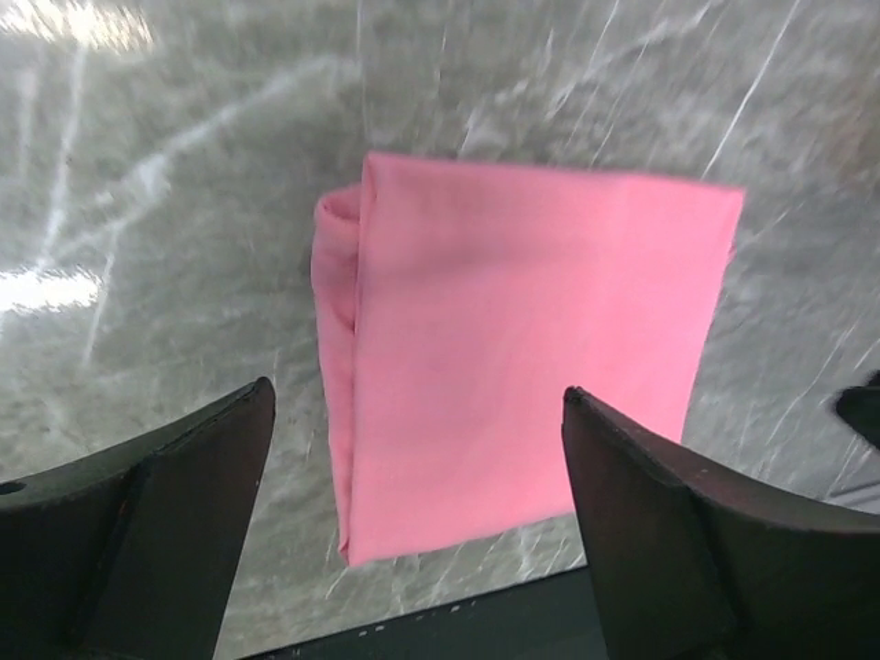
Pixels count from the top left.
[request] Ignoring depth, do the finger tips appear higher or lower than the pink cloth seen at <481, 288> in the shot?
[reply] In the shot, the finger tips appear lower than the pink cloth seen at <481, 288>.
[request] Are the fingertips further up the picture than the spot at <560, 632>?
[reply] Yes.
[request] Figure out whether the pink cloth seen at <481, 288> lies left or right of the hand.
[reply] Going by the photo, right.
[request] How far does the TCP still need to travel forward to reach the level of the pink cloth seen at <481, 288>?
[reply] Looks like 9.9 centimeters.
